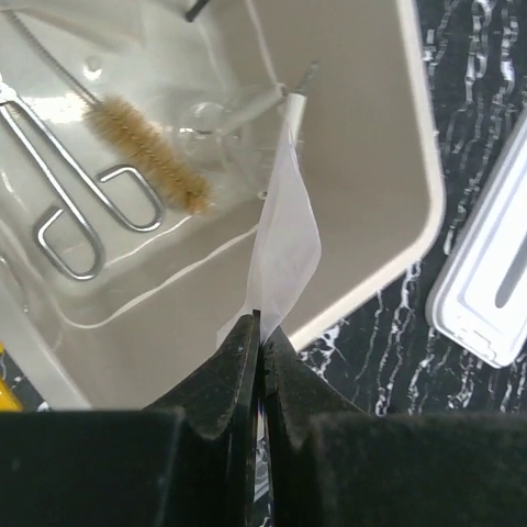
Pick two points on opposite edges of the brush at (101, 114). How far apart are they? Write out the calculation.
True size ≈ 2.4 cm
Edge pixels: (91, 125), (119, 97)
Apparent size = √((119 − 91)² + (125 − 97)²) = 40 px
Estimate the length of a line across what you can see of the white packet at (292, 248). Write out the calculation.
True size ≈ 2.0 cm
Edge pixels: (256, 237), (320, 257)
Apparent size = √((320 − 256)² + (257 − 237)²) = 67 px
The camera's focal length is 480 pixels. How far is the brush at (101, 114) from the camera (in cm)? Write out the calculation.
Distance = focal length × true size ÷ apparent size = 480 × 2.4 ÷ 40 = 28.8 cm
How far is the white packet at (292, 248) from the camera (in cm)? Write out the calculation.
Distance = focal length × true size ÷ apparent size = 480 × 2.0 ÷ 67 = 14.3 cm
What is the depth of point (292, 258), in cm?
14.2
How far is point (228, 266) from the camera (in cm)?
29.4
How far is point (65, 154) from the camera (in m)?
0.277
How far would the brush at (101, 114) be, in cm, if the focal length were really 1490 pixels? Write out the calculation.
Distance = focal length × true size ÷ apparent size = 1490 × 2.4 ÷ 40 = 89.4 cm
